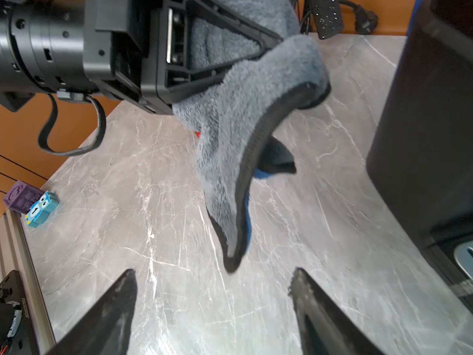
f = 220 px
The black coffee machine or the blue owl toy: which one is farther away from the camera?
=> the blue owl toy
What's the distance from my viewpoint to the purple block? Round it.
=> 0.50 m
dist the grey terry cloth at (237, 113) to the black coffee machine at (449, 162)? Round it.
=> 0.16 m
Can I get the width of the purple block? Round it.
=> 0.06 m
